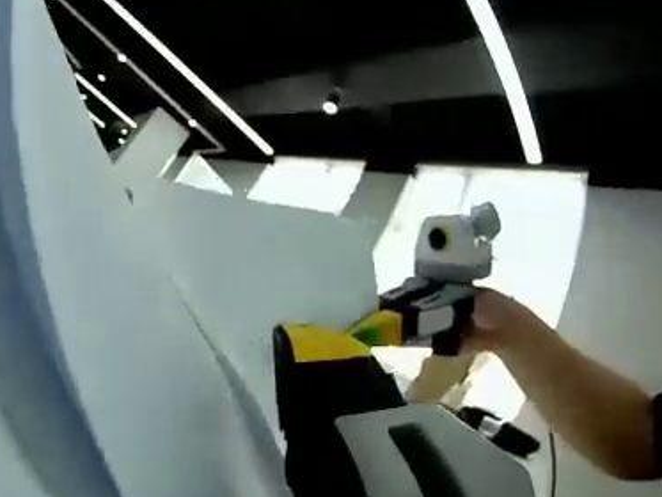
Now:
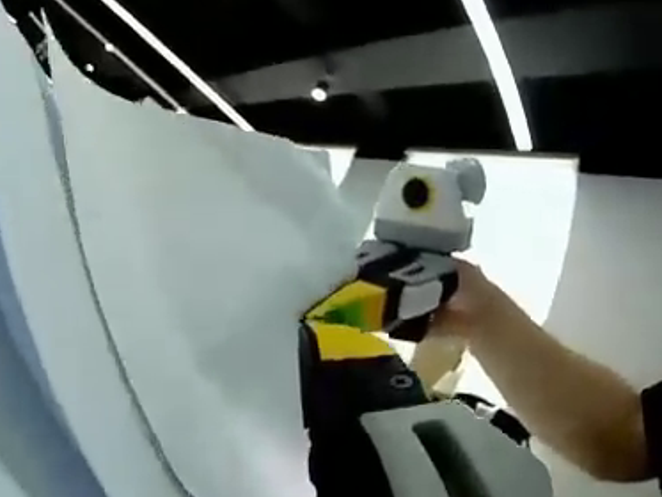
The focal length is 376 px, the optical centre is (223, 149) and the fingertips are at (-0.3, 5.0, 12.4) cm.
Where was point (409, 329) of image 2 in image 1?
[444, 346]
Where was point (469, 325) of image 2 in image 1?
[489, 340]
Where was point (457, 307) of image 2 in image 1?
[477, 325]
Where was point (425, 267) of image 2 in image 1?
[442, 295]
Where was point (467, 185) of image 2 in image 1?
[482, 225]
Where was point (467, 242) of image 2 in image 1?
[486, 271]
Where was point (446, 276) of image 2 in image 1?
[460, 301]
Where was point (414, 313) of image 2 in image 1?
[429, 332]
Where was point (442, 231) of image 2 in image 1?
[461, 266]
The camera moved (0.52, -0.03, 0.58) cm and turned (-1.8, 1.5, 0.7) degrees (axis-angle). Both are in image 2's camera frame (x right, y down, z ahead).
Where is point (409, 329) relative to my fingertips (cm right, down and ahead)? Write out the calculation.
Same point in image 1: (444, 346)
Lens distortion: too large to triangulate
Depth by eye ≈ 24.8 cm
Right of the camera ≈ 14.8 cm
Down from the camera ≈ 14.4 cm
From the fingertips = (right, down, depth) - fingertips = (14.8, 14.4, 24.8) - (-0.3, 5.0, 12.4) = (15.1, 9.4, 12.4) cm
Between the fingers? no
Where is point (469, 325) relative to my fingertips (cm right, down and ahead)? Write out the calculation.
Same point in image 1: (489, 340)
Lens distortion: too large to triangulate
Depth by eye ≈ 24.6 cm
Right of the camera ≈ 21.3 cm
Down from the camera ≈ 15.3 cm
From the fingertips = (right, down, depth) - fingertips = (21.3, 15.3, 24.6) - (-0.3, 5.0, 12.4) = (21.6, 10.3, 12.2) cm
Between the fingers? no
